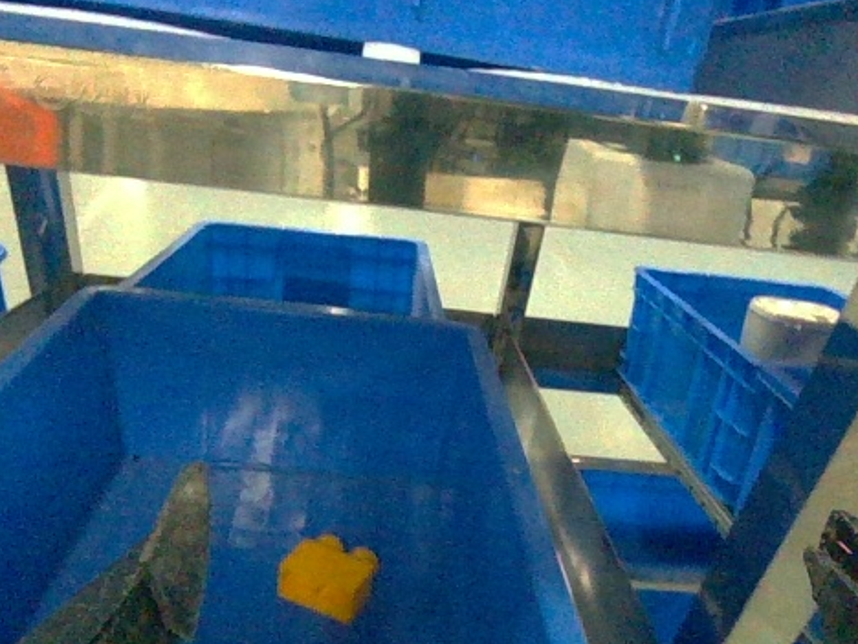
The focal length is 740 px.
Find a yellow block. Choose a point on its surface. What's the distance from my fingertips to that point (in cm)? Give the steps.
Where the fingertips would meet: at (502, 550), depth ≈ 10.0 cm
Yellow block: at (329, 578), depth ≈ 55.6 cm
Forward = object depth - fingertip depth = 55.6 - 10.0 = 45.6 cm
Right of the fingertips ≈ -9.0 cm
Down from the fingertips ≈ 12.5 cm
Total distance = √(forward² + right² + down²) = √(45.6² + (-9.0)² + 12.5²) = 48.1 cm
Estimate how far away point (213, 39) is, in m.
0.223
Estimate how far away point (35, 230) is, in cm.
101.8
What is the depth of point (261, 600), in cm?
57.0
